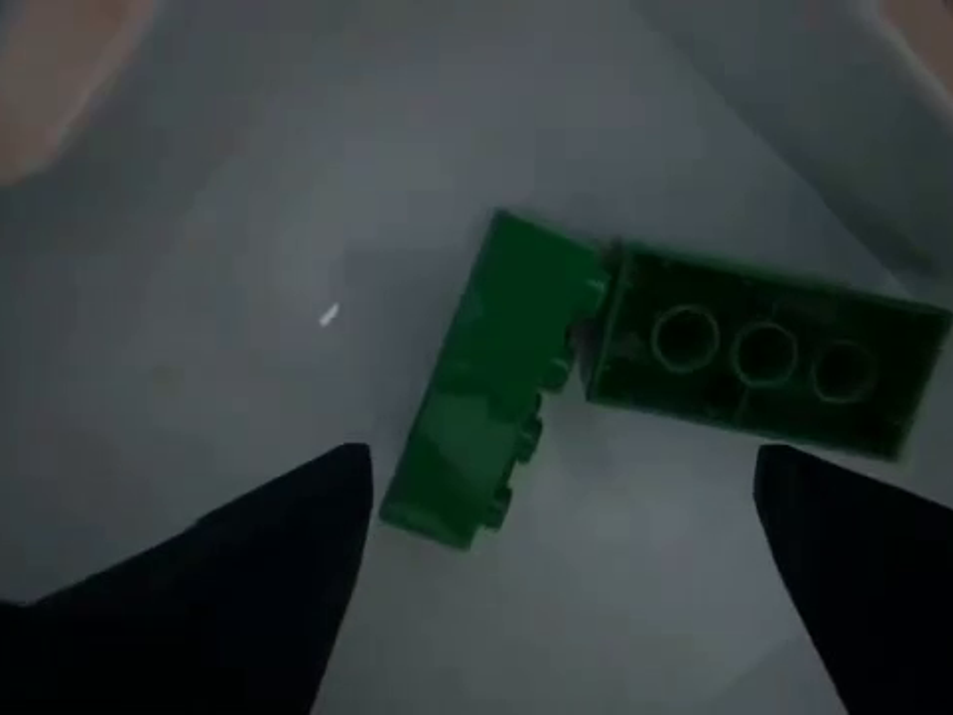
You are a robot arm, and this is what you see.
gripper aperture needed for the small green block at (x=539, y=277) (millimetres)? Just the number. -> 20
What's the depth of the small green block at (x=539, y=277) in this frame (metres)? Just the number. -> 0.112
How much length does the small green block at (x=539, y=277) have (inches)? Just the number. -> 2.4
